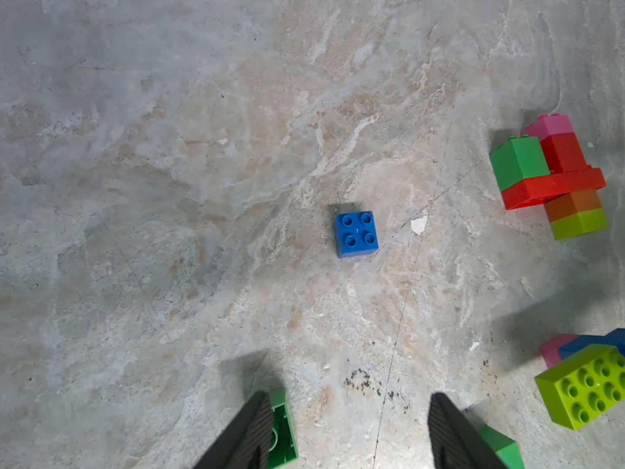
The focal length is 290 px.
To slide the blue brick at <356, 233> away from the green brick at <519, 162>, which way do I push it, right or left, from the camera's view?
left
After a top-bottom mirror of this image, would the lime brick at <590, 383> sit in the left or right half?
right
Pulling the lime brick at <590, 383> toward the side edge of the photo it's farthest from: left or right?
left
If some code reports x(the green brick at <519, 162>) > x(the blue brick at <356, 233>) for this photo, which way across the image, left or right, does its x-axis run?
right
